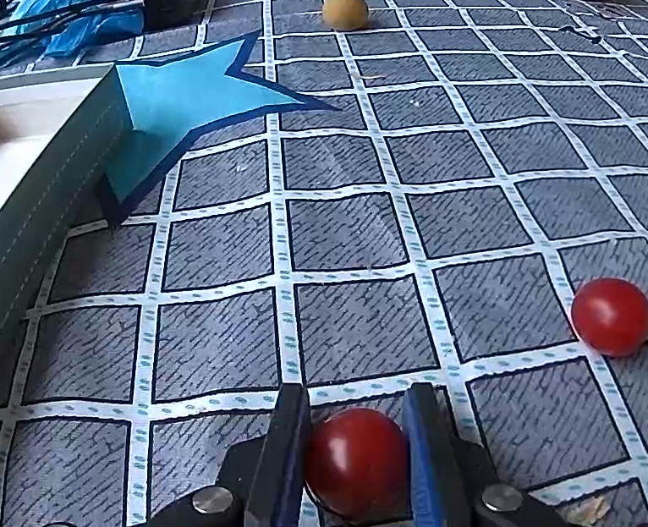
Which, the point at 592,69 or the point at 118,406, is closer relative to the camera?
the point at 118,406

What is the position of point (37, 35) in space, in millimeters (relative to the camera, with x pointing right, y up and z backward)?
(-199, 156, -296)

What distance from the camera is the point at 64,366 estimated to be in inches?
5.50

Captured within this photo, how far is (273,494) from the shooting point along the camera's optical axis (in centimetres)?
8.0

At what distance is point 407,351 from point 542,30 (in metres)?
0.262

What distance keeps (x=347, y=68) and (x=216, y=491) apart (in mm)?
226

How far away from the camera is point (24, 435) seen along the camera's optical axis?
0.124 metres

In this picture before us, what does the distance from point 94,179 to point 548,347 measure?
17.8 centimetres

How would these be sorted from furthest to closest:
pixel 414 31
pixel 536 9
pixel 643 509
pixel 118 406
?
1. pixel 536 9
2. pixel 414 31
3. pixel 118 406
4. pixel 643 509

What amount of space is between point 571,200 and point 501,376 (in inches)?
3.28

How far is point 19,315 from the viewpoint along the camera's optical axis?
152mm

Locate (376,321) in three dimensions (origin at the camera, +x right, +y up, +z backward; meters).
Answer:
(0.015, -0.016, -0.145)

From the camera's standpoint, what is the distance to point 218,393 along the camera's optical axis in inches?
5.21

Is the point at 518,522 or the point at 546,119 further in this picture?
the point at 546,119

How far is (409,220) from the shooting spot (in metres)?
0.173

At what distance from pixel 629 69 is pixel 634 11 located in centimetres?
15.1

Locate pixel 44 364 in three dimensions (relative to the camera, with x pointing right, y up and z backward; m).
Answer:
(-0.085, -0.030, -0.140)

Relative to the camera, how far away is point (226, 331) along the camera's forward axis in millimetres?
146

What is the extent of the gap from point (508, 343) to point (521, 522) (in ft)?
0.242

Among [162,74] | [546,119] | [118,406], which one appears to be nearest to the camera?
[118,406]

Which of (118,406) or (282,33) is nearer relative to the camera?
(118,406)

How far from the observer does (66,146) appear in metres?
0.173

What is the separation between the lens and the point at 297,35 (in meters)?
0.288
